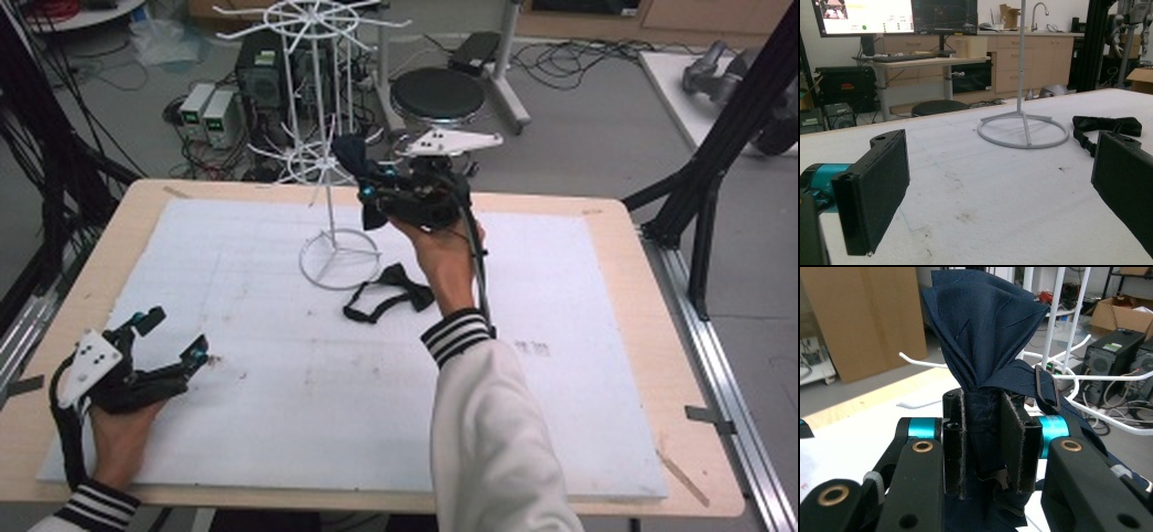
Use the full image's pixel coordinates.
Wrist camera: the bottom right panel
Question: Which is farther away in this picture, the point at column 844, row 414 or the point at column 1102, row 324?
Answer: the point at column 1102, row 324

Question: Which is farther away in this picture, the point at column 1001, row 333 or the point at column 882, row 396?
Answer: the point at column 882, row 396

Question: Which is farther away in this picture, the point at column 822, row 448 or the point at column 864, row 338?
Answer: the point at column 864, row 338

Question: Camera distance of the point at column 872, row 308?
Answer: approximately 170.4 cm

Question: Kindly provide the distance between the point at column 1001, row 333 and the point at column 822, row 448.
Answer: approximately 44.0 cm

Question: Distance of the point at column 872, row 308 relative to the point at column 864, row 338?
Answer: approximately 23.3 cm

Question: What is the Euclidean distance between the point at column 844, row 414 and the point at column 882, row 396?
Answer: approximately 9.2 cm

